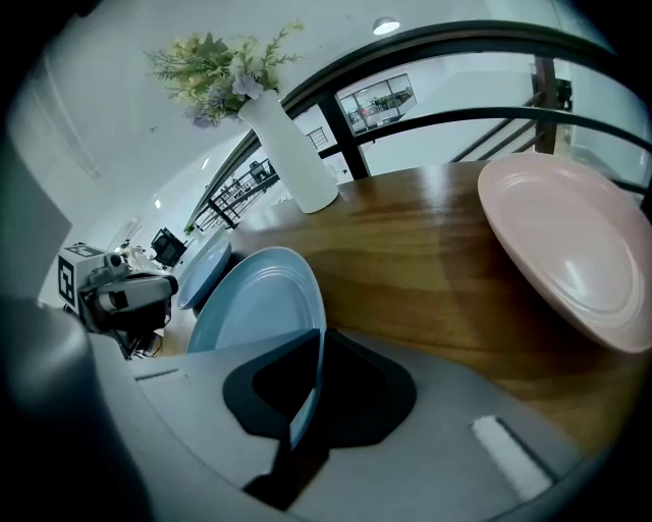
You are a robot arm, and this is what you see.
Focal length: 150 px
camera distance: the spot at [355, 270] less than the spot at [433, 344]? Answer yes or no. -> No.
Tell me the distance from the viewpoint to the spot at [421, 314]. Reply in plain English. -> I'd say 0.104 m.
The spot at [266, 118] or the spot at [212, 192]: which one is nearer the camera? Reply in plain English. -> The spot at [266, 118], by the look of it.
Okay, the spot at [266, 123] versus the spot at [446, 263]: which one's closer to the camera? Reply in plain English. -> That's the spot at [446, 263].
